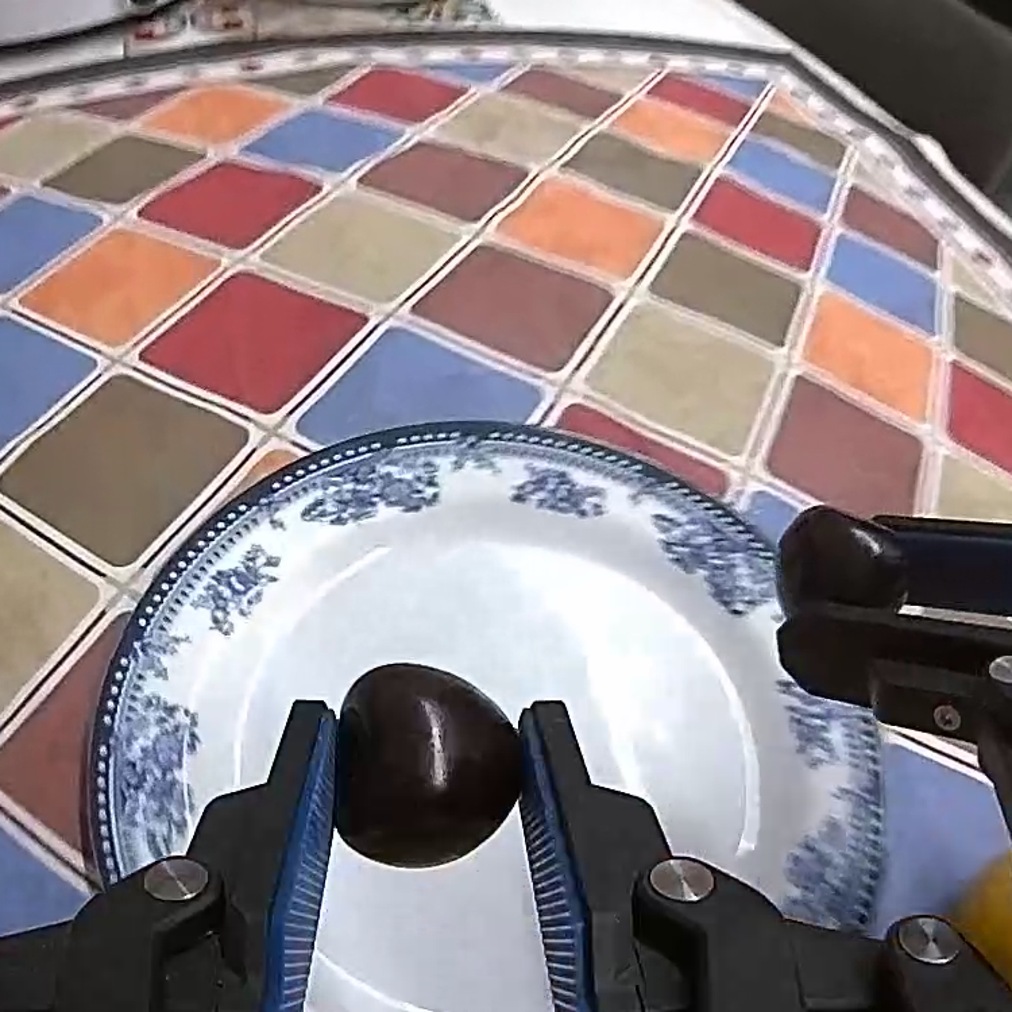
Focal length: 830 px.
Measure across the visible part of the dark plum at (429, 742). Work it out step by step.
True size ~ 2.9 cm
Opposite edges: (425, 868), (432, 666)
Size in the image = sqrt((432 - 425)**2 + (868 - 666)**2) = 202 px
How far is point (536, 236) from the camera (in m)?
0.369
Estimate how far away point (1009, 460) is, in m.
0.310
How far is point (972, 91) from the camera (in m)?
0.524
